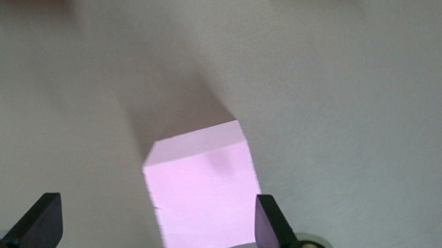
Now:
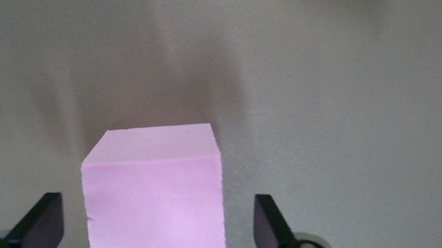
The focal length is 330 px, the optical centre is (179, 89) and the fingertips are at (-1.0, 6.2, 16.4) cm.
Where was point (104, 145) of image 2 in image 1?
[156, 151]
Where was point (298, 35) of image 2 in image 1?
[295, 33]
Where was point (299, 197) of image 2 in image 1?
[326, 168]
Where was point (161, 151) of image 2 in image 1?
[201, 146]
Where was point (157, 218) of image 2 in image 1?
[208, 196]
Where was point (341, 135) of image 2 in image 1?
[352, 108]
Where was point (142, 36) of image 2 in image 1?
[168, 61]
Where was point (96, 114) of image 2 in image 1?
[144, 130]
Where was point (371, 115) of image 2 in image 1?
[374, 87]
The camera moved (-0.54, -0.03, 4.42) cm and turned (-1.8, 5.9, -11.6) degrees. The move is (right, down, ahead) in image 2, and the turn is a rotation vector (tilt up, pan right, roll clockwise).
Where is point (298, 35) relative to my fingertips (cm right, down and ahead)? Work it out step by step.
Match in image 1: (295, 33)
Lens distortion: small
With the camera's turn undone = (295, 33) rotated by (1.8, -5.9, 11.6) degrees = (268, 45)
Parallax in x = 268 − 298 = -30 px
Pixels from centre = 268 − 179 = 89 px
Depth = (focal length × move right − pixels from centre × move ahead) ÷ parallax = (330 × (-0.54) − 89 × 4.42) ÷ (-30) = (-178.2 − 393.38) ÷ (-30) = -571.58 ÷ (-30) = 19.1 cm
Right of the camera = (x − centre x) × depth ÷ focal length = (298 − 179) × 19.1 ÷ 330 = 6.9 cm
Down from the camera = (y − centre y) × depth ÷ focal length = (35 − 89) × 19.1 ÷ 330 = -3.1 cm
From the fingertips = (right, down, depth) − fingertips = (6.9, -3.1, 19.1) − (-1.0, 6.2, 16.4) = (7.9, -9.3, 2.7) cm
Would the fingertips close on that exact spot? no
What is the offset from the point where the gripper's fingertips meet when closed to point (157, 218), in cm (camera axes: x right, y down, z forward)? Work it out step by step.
Match in image 1: (208, 196)
Lens distortion: small
With the camera's turn undone = (208, 196) rotated by (1.8, -5.9, 11.6) degrees = (153, 185)
Parallax in y = 185 − 218 = -33 px
Pixels from centre = 185 − 89 = 96 px
Depth = (focal length × move down − pixels from centre × move ahead) ÷ parallax = (330 × (-0.03) − 96 × 4.42) ÷ (-33) = (-9.9 − 424.32) ÷ (-33) = -434.22 ÷ (-33) = 13.2 cm
Right of the camera = (x − centre x) × depth ÷ focal length = (157 − 179) × 13.2 ÷ 330 = -0.9 cm
Down from the camera = (y − centre y) × depth ÷ focal length = (218 − 89) × 13.2 ÷ 330 = 5.2 cm
From the fingertips = (right, down, depth) − fingertips = (-0.9, 5.2, 13.2) − (-1.0, 6.2, 16.4) = (0.1, -1.0, -3.2) cm
Would the fingertips close on that exact spot? maybe
